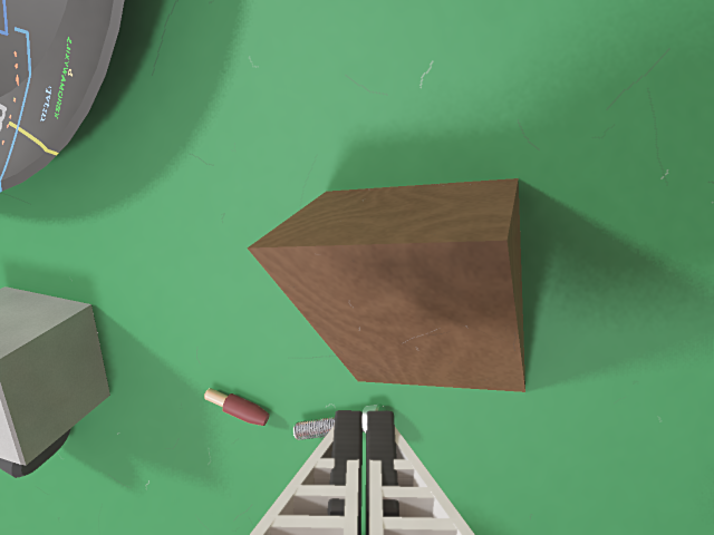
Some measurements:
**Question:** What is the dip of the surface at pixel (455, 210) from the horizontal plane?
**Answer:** About 90 degrees

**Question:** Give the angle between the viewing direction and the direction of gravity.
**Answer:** About 30 degrees

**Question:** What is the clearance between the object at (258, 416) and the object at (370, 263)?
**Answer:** About 4.8 centimetres

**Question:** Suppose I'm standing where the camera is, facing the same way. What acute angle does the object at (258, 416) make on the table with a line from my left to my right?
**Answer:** About 15 degrees

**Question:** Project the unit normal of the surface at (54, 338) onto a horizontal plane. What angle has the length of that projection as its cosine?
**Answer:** About 0 degrees

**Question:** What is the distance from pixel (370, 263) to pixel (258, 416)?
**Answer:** About 13.0 centimetres

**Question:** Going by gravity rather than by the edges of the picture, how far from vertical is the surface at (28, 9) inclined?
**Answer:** About 90 degrees

